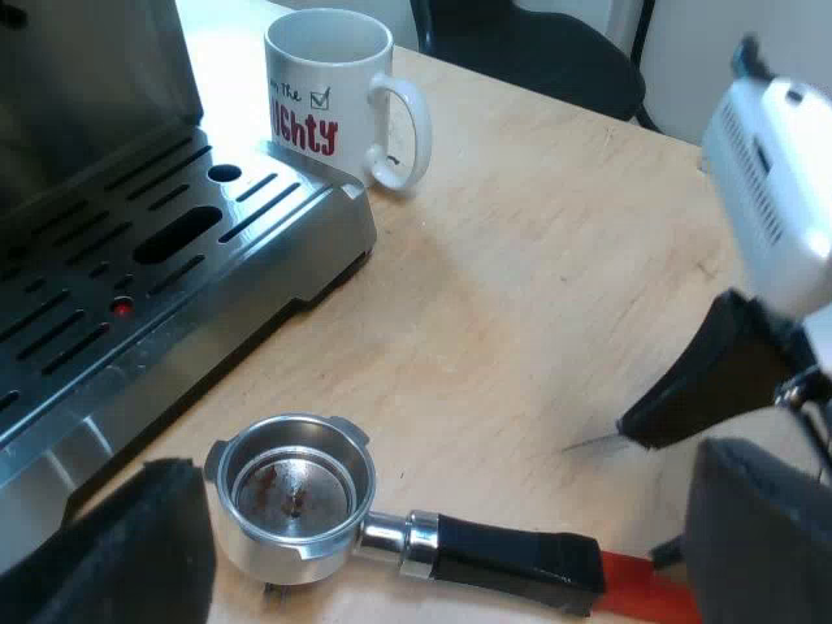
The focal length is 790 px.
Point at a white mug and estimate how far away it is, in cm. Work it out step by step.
Location: (333, 126)
Opposite edges: (269, 105), (421, 94)
Size in pixels = √((421 − 269)² + (105 − 94)²) = 152 px
True size ≈ 10.1 cm
Depth = focal length × true size / size in pixels = 790 × 10.1 / 152 = 52.5 cm
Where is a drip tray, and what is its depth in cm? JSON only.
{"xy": [139, 278], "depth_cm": 38.0}
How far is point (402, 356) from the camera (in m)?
0.437
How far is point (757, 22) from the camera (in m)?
1.272
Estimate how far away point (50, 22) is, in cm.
38.3
